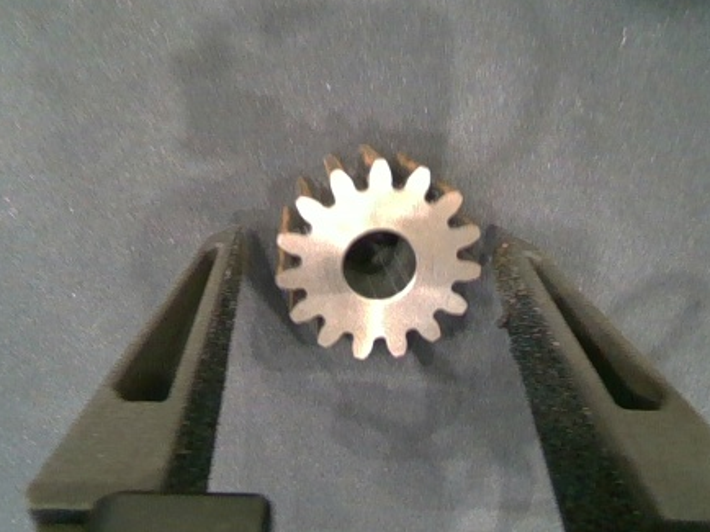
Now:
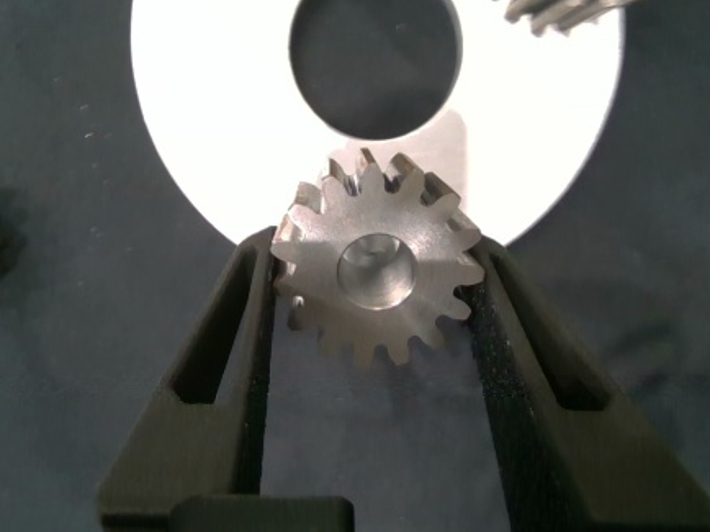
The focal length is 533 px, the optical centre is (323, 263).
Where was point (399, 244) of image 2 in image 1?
moved
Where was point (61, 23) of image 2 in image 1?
out of view
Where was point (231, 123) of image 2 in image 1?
out of view
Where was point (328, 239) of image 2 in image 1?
moved
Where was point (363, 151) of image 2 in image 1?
moved
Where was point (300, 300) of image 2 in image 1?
on the gripper
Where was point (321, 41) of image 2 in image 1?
out of view
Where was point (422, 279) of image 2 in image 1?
moved
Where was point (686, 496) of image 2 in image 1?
on the gripper
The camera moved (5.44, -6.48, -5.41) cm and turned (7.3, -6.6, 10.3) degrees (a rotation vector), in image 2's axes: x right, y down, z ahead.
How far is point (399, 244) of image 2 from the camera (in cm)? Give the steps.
In image 1: it moved, so can't triangulate
Estimated depth: about 10.9 cm
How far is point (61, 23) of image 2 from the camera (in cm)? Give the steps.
In image 1: out of view, so can't triangulate
Estimated depth: about 15.4 cm
